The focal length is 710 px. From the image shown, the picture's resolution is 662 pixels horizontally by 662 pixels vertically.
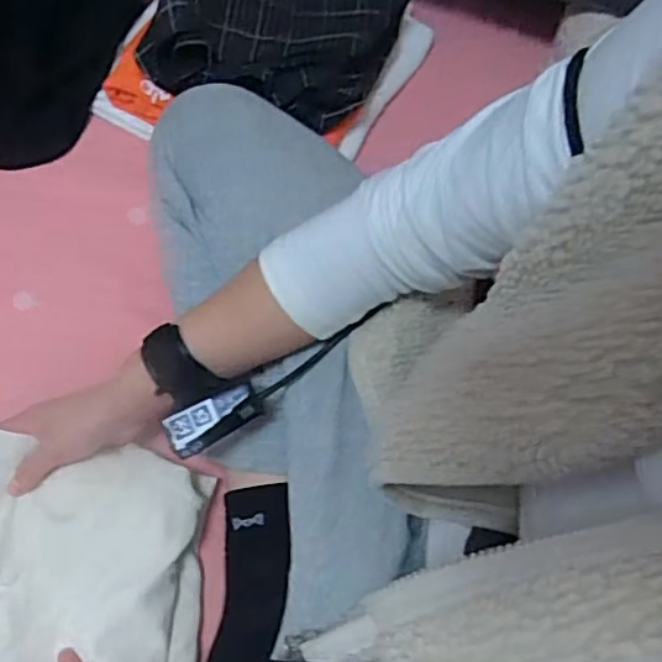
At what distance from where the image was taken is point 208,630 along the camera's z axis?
523 millimetres

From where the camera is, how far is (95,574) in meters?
0.488

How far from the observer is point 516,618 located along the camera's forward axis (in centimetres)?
25.1

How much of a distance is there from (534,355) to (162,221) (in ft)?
1.140

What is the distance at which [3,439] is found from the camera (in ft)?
1.645

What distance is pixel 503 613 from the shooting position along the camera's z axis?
0.254 metres

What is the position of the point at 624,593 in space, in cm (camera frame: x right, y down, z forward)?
(8.5, 8.1, 23.6)

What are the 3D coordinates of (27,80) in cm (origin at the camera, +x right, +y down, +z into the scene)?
(-30.3, -24.7, 67.3)

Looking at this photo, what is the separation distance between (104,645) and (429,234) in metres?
0.349

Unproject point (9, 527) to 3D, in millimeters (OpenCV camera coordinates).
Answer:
(-244, 150, 490)

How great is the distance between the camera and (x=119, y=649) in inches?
18.42

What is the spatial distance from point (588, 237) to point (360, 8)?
472mm

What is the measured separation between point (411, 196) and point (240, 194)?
0.168 m

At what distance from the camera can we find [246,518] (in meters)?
0.544

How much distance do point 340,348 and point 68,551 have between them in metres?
0.249

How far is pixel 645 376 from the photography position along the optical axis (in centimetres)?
25.6

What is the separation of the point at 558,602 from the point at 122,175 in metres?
0.562

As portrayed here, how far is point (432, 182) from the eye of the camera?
0.404 meters
